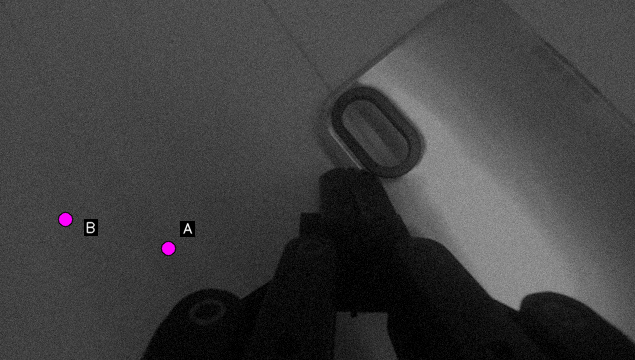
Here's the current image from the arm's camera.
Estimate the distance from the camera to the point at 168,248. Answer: 115 mm
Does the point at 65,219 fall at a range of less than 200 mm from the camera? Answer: yes
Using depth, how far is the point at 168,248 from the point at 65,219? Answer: 43 mm
